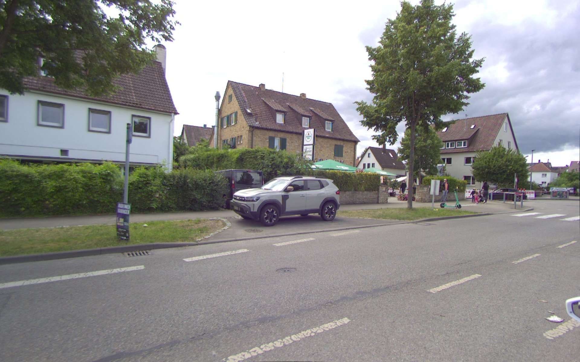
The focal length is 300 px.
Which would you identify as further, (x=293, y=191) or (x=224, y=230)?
(x=293, y=191)

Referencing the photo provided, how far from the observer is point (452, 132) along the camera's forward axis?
51485mm

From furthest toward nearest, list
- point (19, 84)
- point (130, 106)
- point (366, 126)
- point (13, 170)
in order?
point (130, 106) > point (366, 126) > point (13, 170) > point (19, 84)

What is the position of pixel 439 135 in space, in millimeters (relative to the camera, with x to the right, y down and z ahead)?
(26212, -8217, 53040)

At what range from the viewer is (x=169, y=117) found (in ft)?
72.7

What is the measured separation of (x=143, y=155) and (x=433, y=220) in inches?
755

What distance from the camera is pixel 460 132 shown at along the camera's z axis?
165 ft

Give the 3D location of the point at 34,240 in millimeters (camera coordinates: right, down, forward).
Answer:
(-5518, 1185, 6373)

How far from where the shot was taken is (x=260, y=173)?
15.2m

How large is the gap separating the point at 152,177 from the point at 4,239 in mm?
6190

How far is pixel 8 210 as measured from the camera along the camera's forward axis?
32.2ft

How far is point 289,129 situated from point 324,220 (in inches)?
881

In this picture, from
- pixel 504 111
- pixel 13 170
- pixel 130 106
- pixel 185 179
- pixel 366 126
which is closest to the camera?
pixel 13 170

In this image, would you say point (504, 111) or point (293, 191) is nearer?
point (293, 191)

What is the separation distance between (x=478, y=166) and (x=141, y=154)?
43.1m

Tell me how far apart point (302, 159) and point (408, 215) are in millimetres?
5985

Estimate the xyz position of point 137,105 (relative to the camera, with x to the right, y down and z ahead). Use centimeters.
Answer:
(-1077, -519, 2073)

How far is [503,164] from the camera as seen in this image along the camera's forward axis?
40.2m

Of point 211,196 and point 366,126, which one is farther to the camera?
point 366,126

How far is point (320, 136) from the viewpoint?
1371 inches

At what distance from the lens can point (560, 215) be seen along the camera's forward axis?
14623mm

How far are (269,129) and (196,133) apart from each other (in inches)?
1231

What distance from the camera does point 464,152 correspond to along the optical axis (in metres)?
48.4
